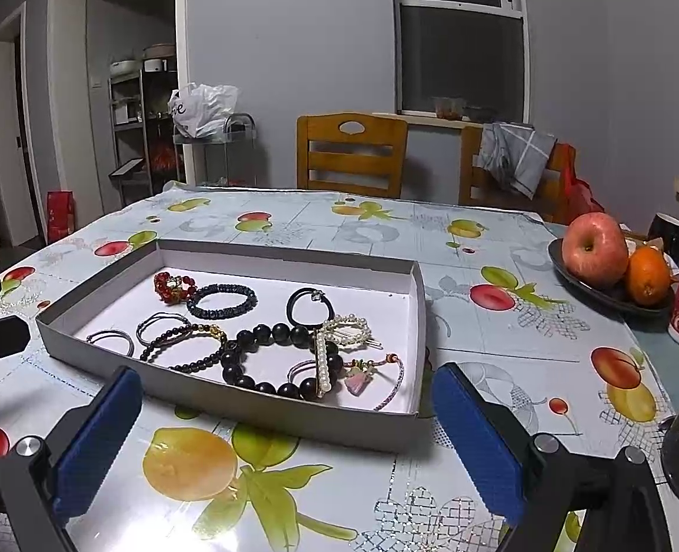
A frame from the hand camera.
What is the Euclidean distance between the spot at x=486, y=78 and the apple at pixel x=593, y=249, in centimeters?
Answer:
118.7
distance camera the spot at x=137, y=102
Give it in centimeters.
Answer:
211.2
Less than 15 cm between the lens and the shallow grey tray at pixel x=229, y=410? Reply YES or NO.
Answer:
NO
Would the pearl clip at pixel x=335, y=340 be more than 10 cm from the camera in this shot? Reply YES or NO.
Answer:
YES
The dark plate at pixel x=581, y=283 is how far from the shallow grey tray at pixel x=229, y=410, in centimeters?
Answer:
37.5
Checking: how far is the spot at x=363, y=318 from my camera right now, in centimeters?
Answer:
29.9
